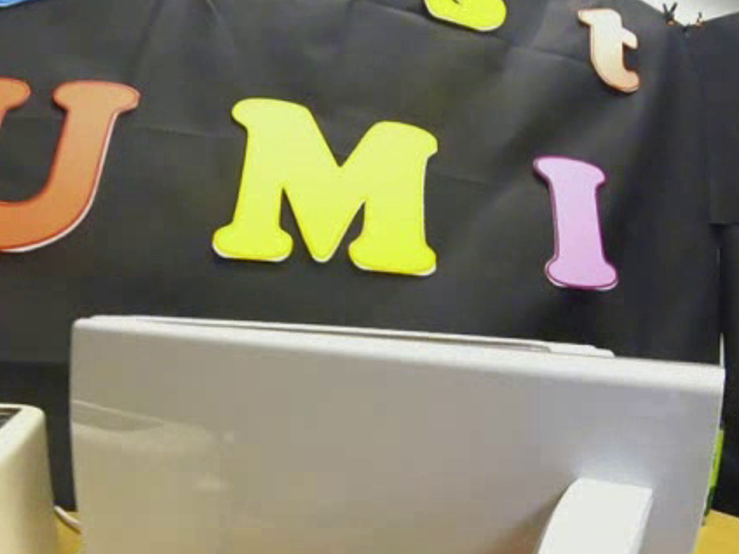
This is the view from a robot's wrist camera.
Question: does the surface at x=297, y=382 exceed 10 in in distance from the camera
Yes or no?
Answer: No

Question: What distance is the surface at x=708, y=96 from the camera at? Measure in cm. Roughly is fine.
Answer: 121 cm

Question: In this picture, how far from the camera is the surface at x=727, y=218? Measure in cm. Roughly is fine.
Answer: 112 cm

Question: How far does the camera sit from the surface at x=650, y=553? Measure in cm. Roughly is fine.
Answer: 11 cm

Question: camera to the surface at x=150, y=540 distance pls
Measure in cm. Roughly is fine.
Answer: 22 cm

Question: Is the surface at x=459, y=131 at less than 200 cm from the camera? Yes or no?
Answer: Yes

